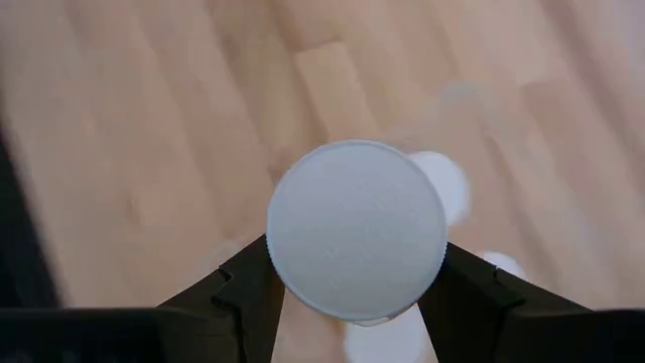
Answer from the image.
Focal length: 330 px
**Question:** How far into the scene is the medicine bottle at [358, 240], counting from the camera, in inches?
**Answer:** Its depth is about 3.2 in.

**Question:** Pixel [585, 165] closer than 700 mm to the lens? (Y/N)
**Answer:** Y

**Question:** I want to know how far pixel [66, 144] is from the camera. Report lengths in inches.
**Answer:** Roughly 8.6 in.

